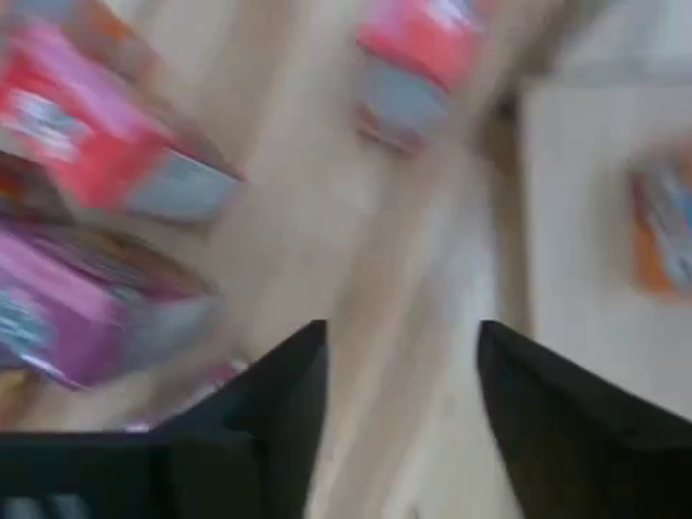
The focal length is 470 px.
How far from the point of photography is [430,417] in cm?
29.6

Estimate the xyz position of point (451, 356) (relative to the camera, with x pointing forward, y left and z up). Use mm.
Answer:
(296, -68, -62)

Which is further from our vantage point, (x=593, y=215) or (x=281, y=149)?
(x=281, y=149)

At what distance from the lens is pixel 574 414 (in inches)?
2.57

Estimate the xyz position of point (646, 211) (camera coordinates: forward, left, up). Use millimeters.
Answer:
(244, -161, 26)

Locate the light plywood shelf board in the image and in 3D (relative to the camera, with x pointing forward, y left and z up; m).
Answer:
[573,216], at (0.256, -0.126, 0.024)

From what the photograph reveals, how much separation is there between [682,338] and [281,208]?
248mm

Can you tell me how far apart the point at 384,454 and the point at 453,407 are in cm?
5.4

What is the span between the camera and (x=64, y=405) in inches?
11.92

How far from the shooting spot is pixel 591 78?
0.296 metres

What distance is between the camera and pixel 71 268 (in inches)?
7.42

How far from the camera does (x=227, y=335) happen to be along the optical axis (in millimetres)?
301

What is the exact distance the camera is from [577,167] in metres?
0.254

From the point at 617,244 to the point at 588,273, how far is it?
22 mm

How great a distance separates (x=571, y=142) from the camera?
254mm

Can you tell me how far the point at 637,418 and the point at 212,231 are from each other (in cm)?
27.5

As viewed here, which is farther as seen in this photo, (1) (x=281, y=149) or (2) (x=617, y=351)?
(1) (x=281, y=149)

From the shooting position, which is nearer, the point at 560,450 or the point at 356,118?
the point at 560,450
